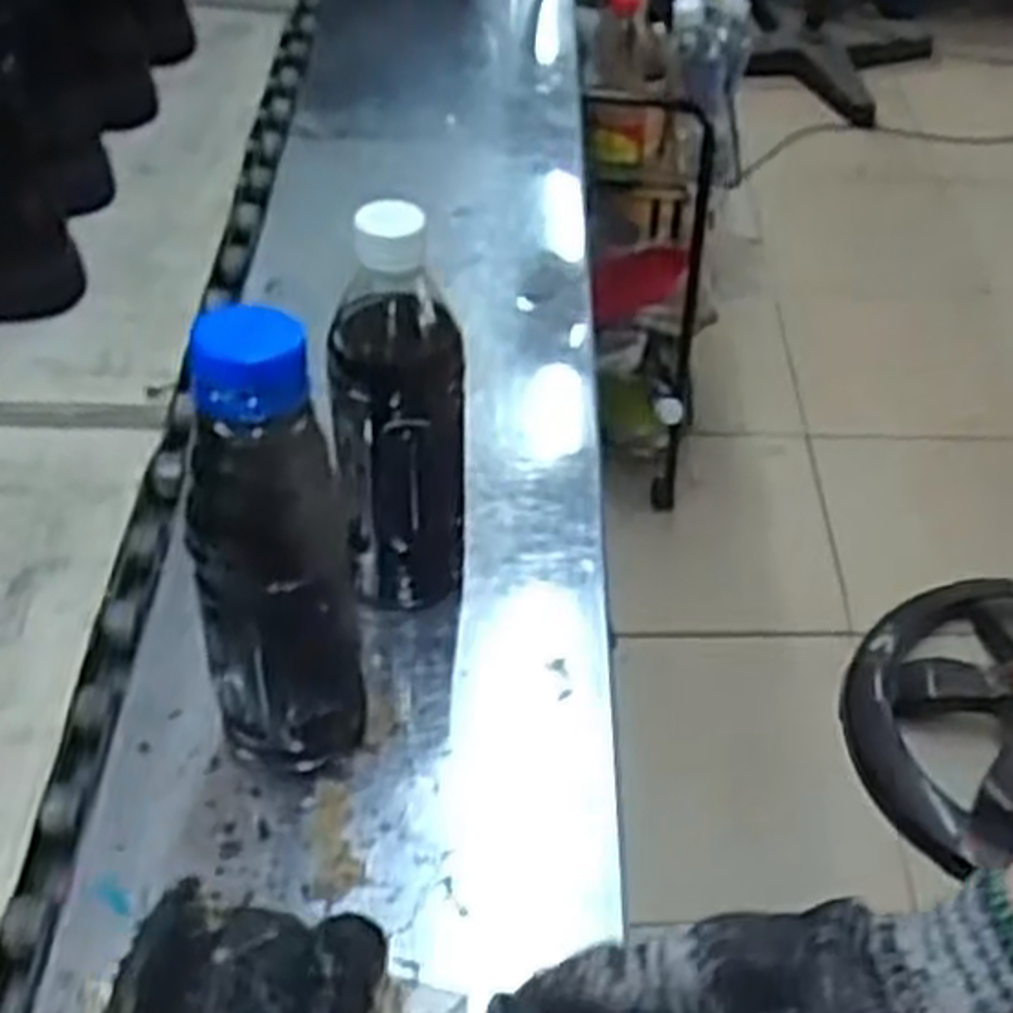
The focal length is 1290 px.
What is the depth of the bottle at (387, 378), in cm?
61.1
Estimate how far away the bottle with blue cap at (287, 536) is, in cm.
52.1
